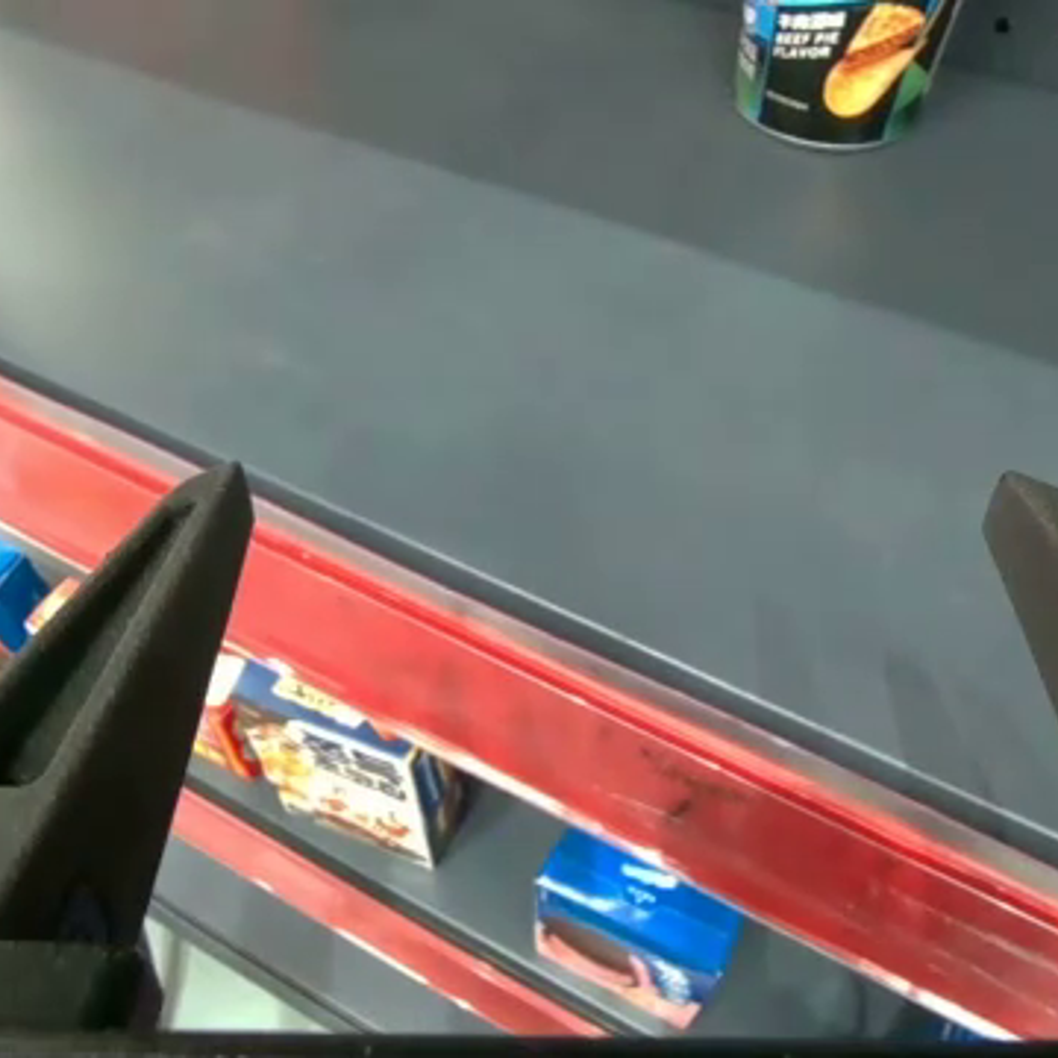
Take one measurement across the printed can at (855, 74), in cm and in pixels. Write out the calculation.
Physical span ≈ 6.6 cm
Opposite edges: (739, 74), (930, 74)
Apparent span = 930 − 739 = 191 px
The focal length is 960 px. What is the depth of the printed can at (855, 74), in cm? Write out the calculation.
Distance = focal length × physical span / apparent span = 960 × 6.6 / 191 = 33.2 cm
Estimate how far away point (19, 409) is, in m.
0.255
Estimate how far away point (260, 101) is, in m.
0.356
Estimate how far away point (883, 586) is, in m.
0.237
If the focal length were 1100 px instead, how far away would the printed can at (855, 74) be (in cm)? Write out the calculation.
Distance = focal length × physical span / apparent span = 1100 × 6.6 / 191 = 38.0 cm
